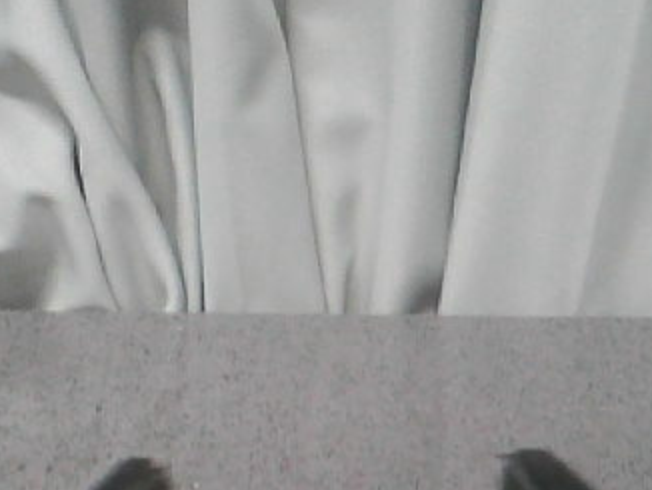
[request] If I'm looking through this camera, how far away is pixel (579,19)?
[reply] Estimated at 21.2in.
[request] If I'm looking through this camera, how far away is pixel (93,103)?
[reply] Estimated at 22.8in.
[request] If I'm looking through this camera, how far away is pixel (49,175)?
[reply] Estimated at 23.1in.
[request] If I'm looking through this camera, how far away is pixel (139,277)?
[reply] Estimated at 24.3in.
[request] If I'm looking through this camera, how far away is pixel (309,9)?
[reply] Estimated at 22.6in.
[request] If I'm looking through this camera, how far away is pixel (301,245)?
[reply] Estimated at 23.9in.
